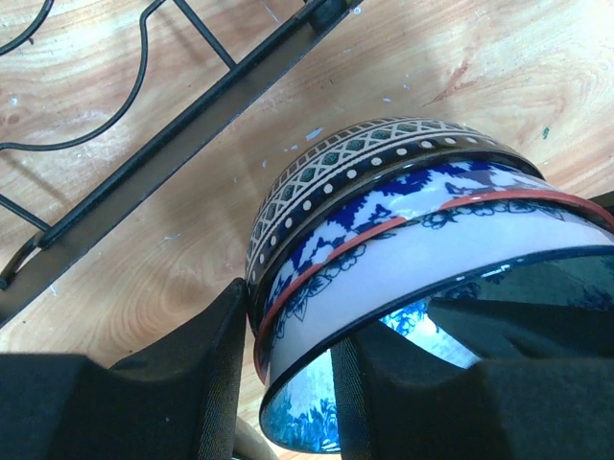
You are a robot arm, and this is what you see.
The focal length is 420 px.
The estimated depth of the point at 477,263 from the camera is 3.5 in.
Seen from the camera, the point at 151,148 lies at a depth of 5.7 in.
The camera is separated from the point at 413,36 by 7.4 in.
Looking at the point at 250,347 and the point at 600,313, the camera sits closer to the point at 600,313.
The Euclidean distance from the point at 151,148 to the point at 600,313 measures 5.8 in.
Along the camera's viewing axis, the point at 145,374 is 2.4 in out.
The actual distance between the point at 250,347 and the point at 477,55 is close to 7.2 in.
From where the picture was taken, the point at 477,55 is about 7.9 in away.
